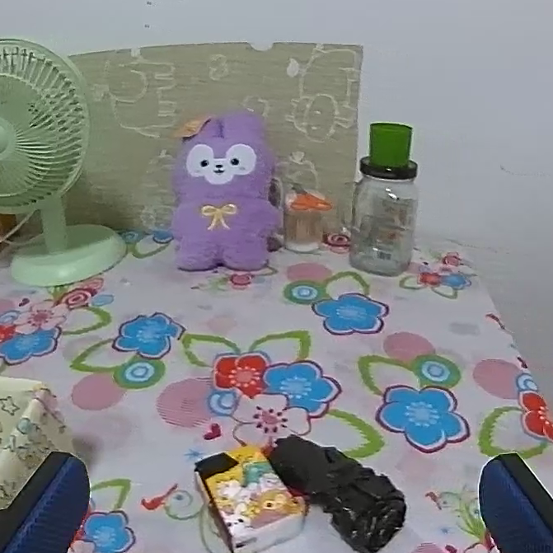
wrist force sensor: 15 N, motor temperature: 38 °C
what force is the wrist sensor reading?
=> the wrist force sensor reads 15 N.
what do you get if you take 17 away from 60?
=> 43
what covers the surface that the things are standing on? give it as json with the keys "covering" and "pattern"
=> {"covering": "tablecloth", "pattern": "colourful flowers"}
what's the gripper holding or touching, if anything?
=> nothing at all
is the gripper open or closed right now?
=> wide open
In the real world, how wide is the colourful cartoon pack at 255,501? In cm, please.
=> 5
The colourful cartoon pack at 255,501 — depth? In cm, please.
=> 31
